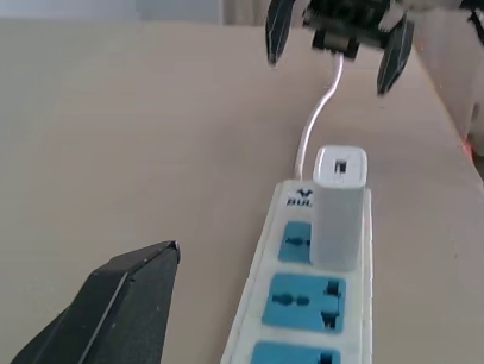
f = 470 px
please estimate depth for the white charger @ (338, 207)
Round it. about 20 cm
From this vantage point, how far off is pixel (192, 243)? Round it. about 29 cm
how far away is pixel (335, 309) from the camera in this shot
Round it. about 20 cm
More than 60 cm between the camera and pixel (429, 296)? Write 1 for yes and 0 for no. 0
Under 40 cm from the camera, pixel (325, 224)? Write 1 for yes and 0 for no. 1
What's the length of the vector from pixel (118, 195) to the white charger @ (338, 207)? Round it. about 19 cm
